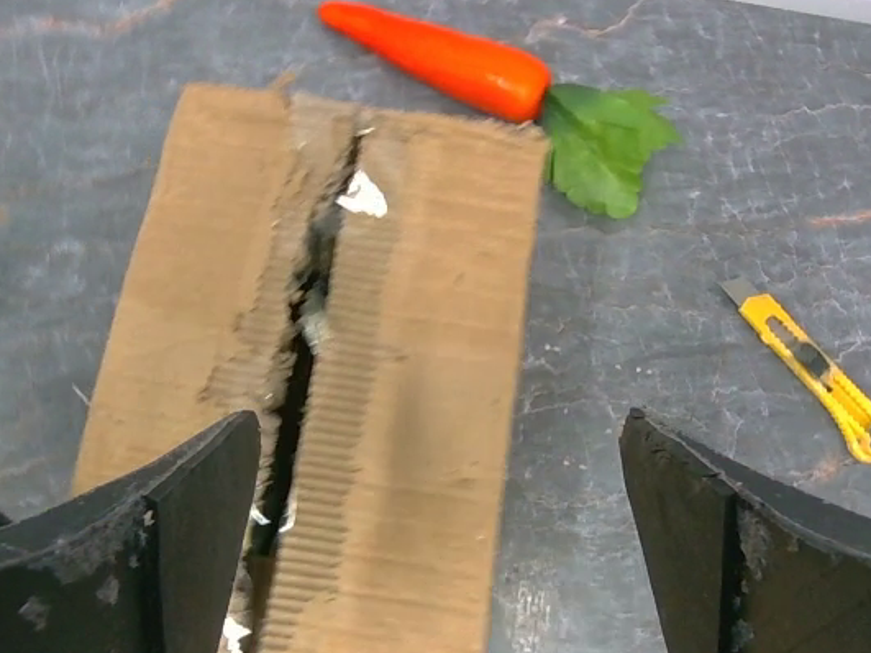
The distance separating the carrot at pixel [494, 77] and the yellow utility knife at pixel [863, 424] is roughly 327 mm.
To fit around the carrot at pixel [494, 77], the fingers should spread 37 mm.
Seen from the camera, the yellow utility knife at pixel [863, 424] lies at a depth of 408 mm.
